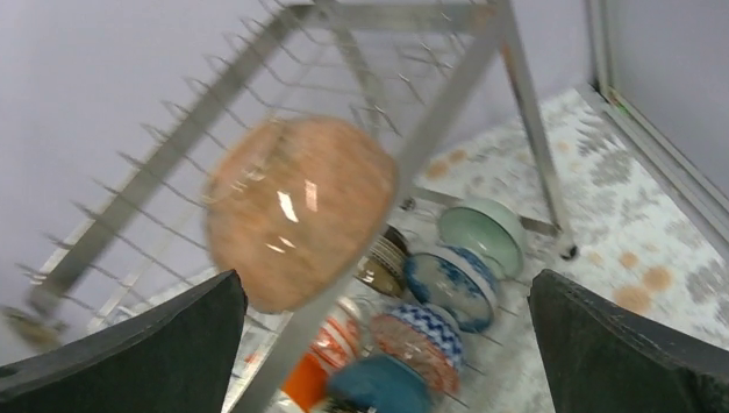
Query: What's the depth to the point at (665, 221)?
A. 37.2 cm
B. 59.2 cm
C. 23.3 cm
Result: B.
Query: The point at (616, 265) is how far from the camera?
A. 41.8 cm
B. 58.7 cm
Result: B.
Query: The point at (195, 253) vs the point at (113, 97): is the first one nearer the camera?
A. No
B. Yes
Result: A.
